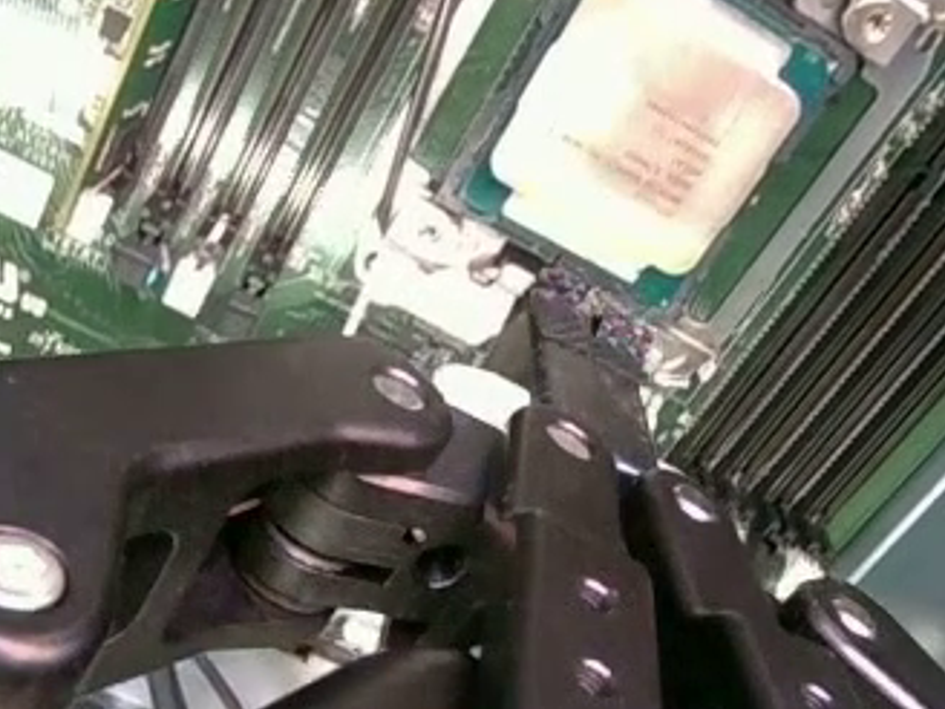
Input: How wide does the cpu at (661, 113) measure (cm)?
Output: Around 4.4 cm
